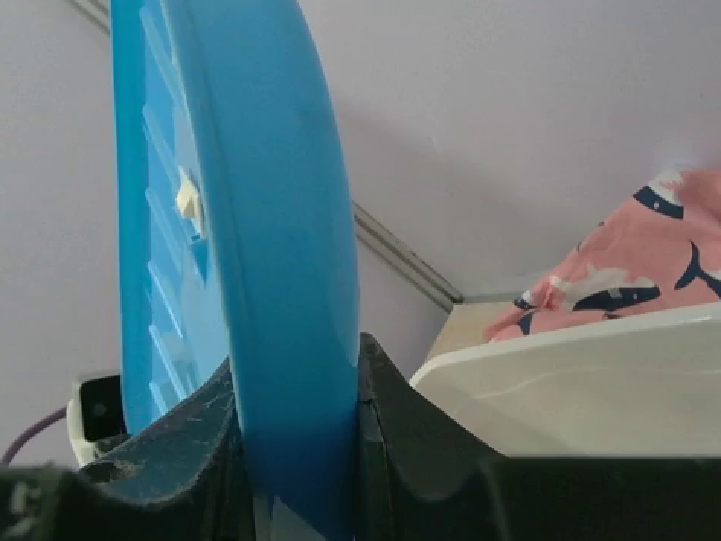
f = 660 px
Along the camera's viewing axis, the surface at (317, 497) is 9.8cm out.
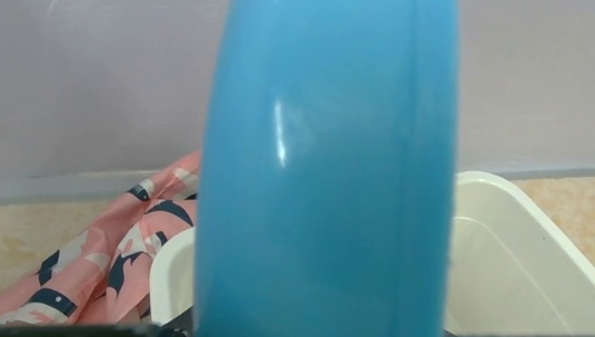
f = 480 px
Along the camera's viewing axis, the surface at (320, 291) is 6.3cm out.
